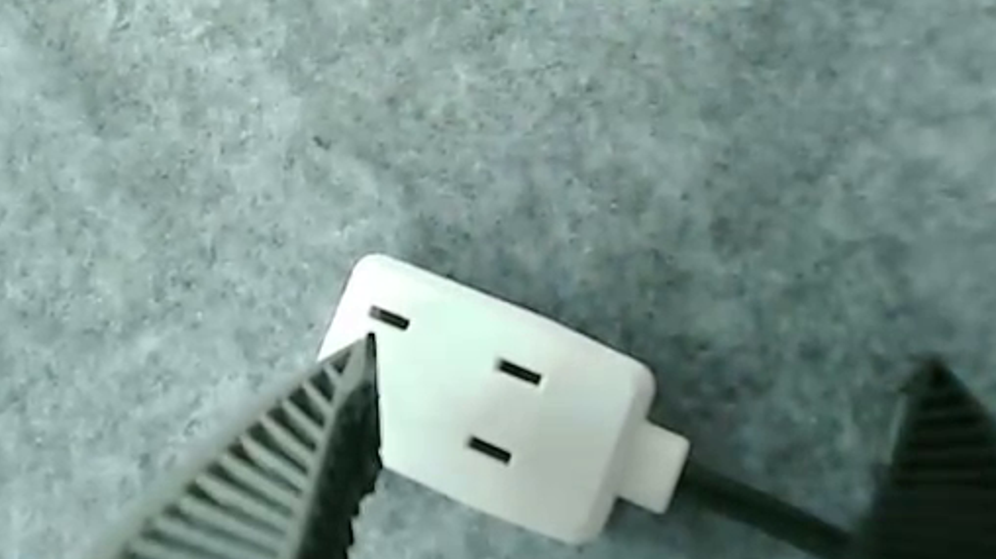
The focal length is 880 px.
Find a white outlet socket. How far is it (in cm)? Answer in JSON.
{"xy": [498, 405], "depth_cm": 12.9}
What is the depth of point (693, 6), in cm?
15.6
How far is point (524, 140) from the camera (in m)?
0.16
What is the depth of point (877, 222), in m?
0.14
